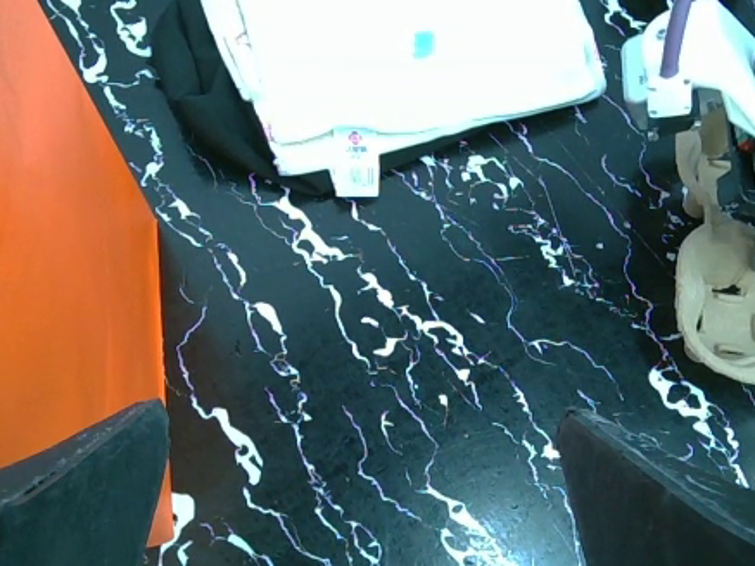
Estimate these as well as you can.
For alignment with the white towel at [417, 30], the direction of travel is right.
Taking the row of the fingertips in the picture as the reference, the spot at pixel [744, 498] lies below it.
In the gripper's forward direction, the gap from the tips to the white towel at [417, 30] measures 40 cm.
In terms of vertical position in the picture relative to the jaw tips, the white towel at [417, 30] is further up.
